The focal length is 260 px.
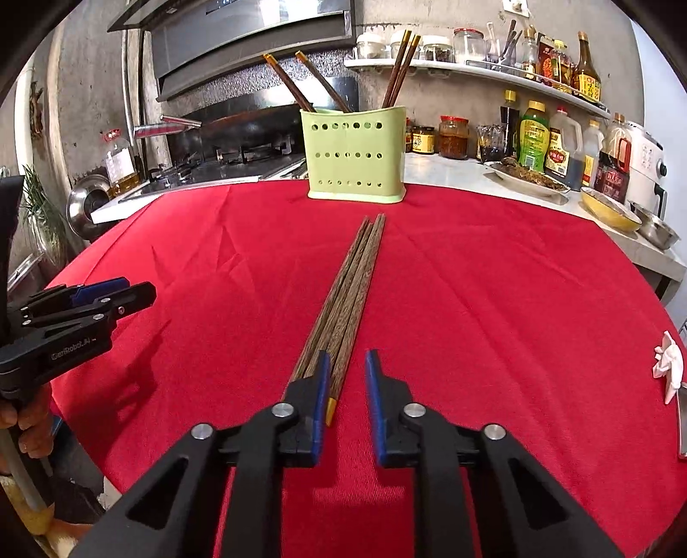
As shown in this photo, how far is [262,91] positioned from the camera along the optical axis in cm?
70.9

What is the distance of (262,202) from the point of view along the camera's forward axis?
1.242 ft

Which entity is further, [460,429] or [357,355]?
[357,355]

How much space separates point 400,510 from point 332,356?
94mm

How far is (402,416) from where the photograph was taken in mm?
74

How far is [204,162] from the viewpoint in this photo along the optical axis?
824 millimetres

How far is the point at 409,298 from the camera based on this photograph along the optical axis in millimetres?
193

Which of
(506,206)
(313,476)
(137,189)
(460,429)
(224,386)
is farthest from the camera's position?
(137,189)

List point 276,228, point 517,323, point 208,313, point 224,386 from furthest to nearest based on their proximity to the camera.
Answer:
point 276,228
point 208,313
point 517,323
point 224,386

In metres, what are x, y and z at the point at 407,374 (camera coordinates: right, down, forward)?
(0.034, 0.046, 0.143)

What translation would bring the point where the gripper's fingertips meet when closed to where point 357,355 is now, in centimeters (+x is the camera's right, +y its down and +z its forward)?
(0.6, 0.1, 2.6)

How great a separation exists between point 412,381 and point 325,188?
0.31m

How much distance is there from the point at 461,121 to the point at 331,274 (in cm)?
67.6

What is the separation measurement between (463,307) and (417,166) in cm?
49.4

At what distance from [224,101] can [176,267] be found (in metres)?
0.93

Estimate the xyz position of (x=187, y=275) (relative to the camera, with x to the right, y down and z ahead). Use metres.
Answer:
(-0.162, -0.018, 0.235)

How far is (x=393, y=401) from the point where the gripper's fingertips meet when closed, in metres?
0.05

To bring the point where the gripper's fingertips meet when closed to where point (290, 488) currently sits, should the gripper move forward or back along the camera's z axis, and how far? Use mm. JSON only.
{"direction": "back", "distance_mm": 34}

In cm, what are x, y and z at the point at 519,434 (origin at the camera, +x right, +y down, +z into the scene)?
(9.2, 7.5, 10.4)

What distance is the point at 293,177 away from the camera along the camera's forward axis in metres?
0.49

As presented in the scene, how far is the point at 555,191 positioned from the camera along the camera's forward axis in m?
0.39

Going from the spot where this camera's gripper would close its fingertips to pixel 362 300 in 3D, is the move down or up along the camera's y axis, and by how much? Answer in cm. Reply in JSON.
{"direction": "up", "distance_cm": 3.1}

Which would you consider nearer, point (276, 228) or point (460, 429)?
point (460, 429)

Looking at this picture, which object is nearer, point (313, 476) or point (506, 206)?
point (313, 476)

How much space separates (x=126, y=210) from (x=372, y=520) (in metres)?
0.99

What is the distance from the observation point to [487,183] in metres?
0.46

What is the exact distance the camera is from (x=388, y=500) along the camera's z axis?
3.53 inches
